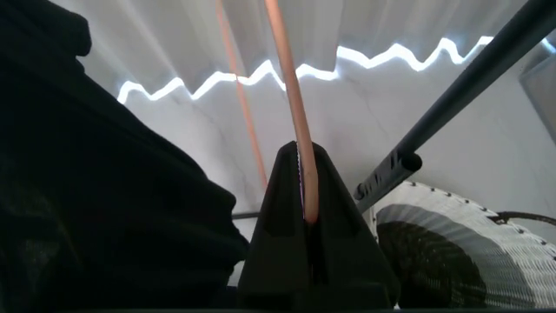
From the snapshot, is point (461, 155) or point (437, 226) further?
point (461, 155)

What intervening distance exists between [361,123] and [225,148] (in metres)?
0.58

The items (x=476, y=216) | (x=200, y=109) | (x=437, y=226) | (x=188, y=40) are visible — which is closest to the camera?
(x=476, y=216)

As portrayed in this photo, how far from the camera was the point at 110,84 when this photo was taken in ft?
3.90

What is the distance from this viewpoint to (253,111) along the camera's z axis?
1.21 metres

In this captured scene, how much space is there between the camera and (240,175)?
1137mm

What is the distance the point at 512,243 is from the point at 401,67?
2.739 ft

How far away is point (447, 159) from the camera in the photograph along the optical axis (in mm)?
1100

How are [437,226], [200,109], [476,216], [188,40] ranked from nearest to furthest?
[476,216] → [437,226] → [188,40] → [200,109]

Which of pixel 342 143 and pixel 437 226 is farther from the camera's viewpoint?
pixel 342 143

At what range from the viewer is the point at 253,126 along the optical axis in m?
1.19

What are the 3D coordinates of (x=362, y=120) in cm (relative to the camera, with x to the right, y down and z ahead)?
(36.0, -15.0, 116.8)

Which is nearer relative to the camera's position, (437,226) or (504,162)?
(437,226)

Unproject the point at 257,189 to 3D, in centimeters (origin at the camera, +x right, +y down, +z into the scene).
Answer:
(-7.4, 12.9, 111.3)

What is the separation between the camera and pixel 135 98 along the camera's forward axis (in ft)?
4.11

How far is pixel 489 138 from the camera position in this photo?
1.11 m

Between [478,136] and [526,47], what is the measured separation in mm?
1162

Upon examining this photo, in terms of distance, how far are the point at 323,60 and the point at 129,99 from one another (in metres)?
0.87

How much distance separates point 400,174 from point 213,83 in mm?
1046

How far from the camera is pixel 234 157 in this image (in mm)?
1161

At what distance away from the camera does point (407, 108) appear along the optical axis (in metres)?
1.18

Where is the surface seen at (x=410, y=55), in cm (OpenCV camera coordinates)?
(59.2, -44.6, 122.5)

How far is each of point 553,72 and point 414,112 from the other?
51.8 centimetres
